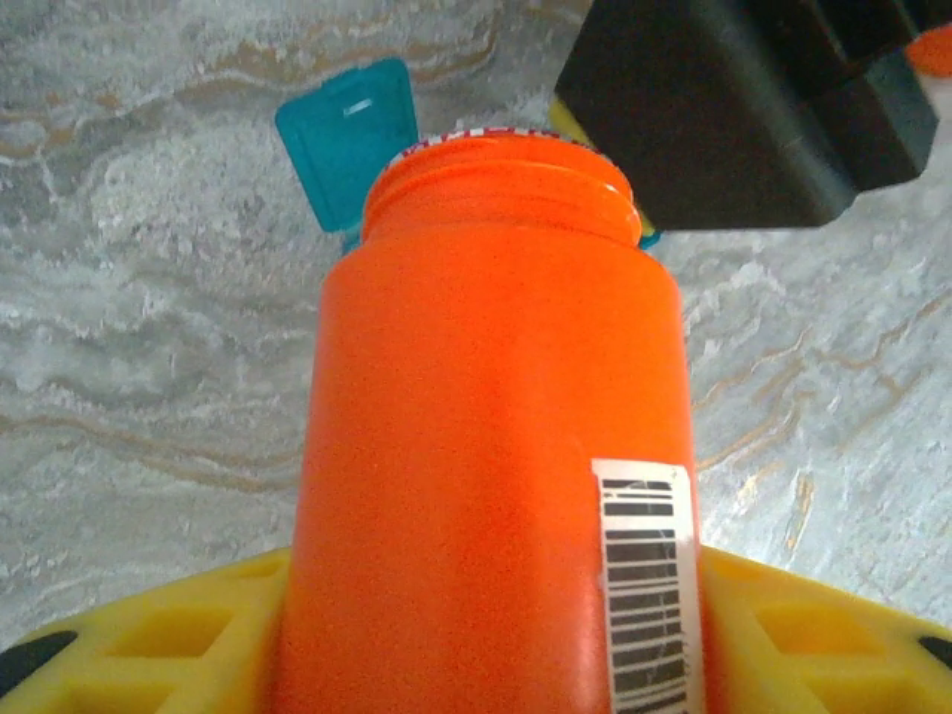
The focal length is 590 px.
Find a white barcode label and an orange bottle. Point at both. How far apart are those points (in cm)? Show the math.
White barcode label: pixel (649, 557), depth ≈ 5.9 cm
Orange bottle: pixel (500, 402), depth ≈ 5.8 cm
Gap across the image ≈ 2.2 cm
Depth gap = 5.9 − 5.8 = 0.1 cm
Distance = √(gap across the image² + depth gap²) = √(2.2² + 0.1²) = 2.2 cm
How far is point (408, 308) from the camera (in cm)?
6.3
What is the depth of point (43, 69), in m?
0.158
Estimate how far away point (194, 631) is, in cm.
6.7
